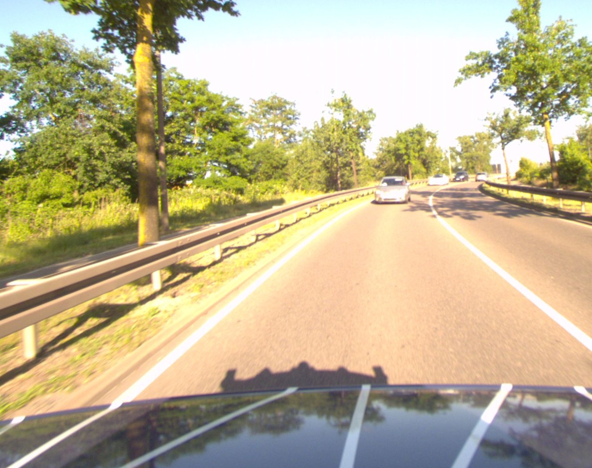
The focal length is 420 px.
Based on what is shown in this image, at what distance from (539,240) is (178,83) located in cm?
3214

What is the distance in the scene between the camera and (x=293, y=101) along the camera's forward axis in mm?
54268

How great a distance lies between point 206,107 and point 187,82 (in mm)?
3678

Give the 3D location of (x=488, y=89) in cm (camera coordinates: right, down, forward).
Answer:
(972, -714, 1880)

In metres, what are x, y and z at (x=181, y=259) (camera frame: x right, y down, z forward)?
(-1.45, 0.30, 6.01)

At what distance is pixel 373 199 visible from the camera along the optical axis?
26452 millimetres

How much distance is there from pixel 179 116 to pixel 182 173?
606 centimetres

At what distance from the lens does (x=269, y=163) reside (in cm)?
4395

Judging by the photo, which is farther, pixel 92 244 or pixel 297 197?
pixel 297 197

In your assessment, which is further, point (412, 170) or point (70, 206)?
point (412, 170)

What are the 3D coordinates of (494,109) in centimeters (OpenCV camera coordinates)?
(1293, -797, 2441)

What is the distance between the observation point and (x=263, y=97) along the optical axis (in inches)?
2194

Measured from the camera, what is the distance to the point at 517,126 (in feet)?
79.1

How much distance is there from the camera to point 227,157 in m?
33.1

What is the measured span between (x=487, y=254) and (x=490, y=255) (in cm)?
5

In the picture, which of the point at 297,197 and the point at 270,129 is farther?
the point at 270,129

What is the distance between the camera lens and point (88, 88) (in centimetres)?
2529

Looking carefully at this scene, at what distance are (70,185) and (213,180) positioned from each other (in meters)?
14.1

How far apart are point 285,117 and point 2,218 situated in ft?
132

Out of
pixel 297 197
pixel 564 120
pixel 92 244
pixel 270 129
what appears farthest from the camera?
pixel 270 129

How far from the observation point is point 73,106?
79.5ft

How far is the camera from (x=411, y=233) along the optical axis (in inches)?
439

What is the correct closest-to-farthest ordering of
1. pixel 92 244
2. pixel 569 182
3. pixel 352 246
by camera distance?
pixel 352 246 → pixel 92 244 → pixel 569 182
